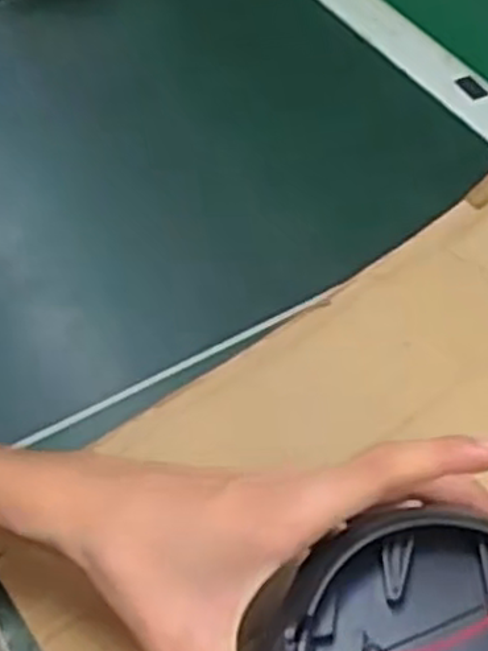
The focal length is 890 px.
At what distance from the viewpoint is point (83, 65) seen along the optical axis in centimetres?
72.7

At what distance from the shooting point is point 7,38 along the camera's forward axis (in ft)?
2.50

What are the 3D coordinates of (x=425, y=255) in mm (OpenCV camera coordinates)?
(105, -41, 512)

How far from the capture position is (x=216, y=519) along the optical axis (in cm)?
32.4

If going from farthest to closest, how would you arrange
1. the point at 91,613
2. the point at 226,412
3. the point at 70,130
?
1. the point at 70,130
2. the point at 226,412
3. the point at 91,613

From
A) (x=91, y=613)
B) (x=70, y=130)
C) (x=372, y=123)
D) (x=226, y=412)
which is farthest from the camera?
(x=70, y=130)

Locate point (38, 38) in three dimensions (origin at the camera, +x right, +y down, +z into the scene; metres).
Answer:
(-0.164, -0.231, 0.741)

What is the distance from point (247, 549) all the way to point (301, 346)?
0.580 feet

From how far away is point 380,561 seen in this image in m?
0.32

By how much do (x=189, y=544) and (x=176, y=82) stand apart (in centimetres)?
49.8

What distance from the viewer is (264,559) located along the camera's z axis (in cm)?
31.6

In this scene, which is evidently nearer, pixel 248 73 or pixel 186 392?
pixel 186 392

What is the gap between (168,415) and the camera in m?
0.47

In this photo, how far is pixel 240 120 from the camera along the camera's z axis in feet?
2.47

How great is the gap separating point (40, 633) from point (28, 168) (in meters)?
0.53

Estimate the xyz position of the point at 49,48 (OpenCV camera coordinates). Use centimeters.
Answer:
(-15.6, -22.3, 73.8)

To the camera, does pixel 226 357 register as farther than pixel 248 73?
No

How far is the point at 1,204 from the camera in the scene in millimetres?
878

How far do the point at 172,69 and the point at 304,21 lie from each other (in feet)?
0.37

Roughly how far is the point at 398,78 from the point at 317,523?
0.43 meters

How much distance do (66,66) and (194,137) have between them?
0.380 ft

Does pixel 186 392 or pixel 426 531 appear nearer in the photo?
pixel 426 531

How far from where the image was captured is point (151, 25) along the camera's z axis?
0.73 meters
